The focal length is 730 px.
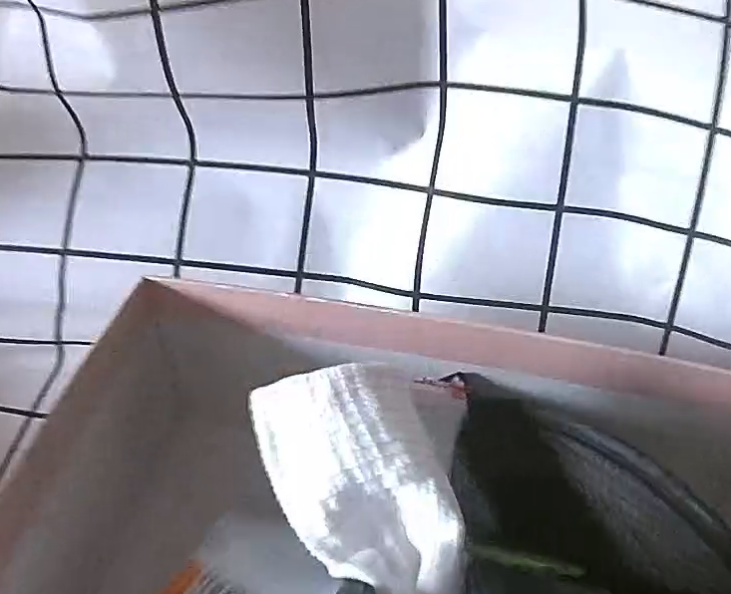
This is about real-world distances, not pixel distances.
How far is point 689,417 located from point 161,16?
0.674 ft

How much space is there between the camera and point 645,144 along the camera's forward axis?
0.212m

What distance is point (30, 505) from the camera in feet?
0.662

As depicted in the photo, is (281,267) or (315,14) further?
(281,267)

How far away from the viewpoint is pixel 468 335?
0.702ft

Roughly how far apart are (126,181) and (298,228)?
7.1cm

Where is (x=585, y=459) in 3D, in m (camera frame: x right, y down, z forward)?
(0.053, 0.039, 0.173)

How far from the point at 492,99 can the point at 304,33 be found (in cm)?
6.4

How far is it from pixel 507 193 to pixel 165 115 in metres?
0.119

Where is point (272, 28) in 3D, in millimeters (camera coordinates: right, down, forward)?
(-31, -87, 230)

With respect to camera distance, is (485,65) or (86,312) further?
(86,312)

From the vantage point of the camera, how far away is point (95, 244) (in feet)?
0.935

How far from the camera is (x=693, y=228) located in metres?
0.216

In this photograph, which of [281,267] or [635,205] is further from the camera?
[281,267]

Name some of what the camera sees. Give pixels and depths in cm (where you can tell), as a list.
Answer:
- orange label (200, 591)
- pink box (608, 360): 20.8 cm
- white cloth (379, 507)
- checked tablecloth (308, 127): 25.4 cm

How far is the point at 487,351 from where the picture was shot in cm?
21.5

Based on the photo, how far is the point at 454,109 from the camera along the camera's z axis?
0.783 feet

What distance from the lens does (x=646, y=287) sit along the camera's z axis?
0.773 ft
